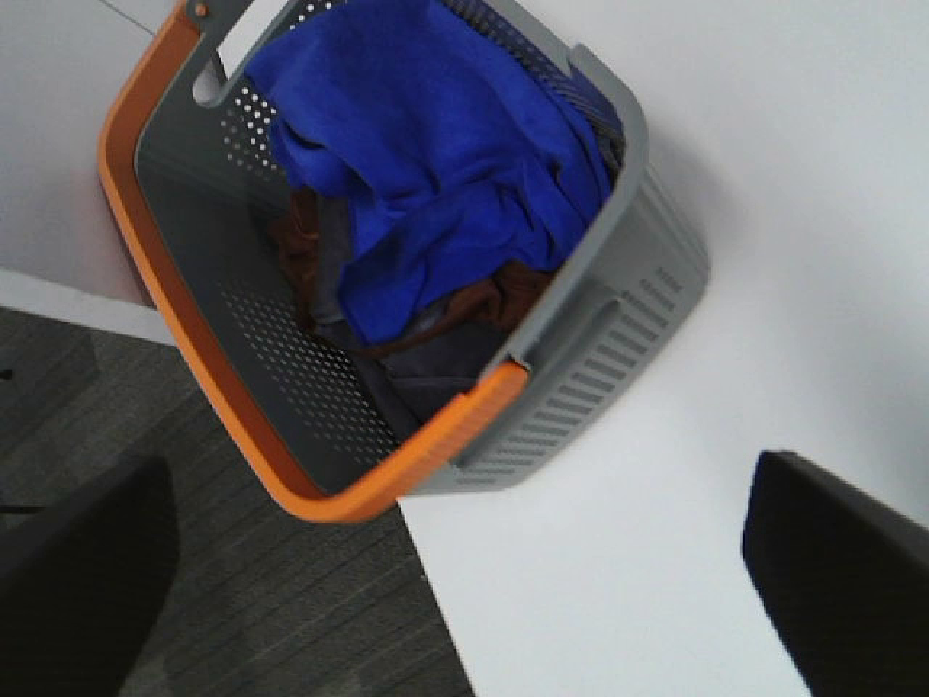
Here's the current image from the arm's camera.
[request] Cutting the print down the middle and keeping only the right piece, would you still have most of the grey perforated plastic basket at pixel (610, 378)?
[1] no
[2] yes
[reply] 2
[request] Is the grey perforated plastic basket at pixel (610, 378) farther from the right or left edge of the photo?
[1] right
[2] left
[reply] 2
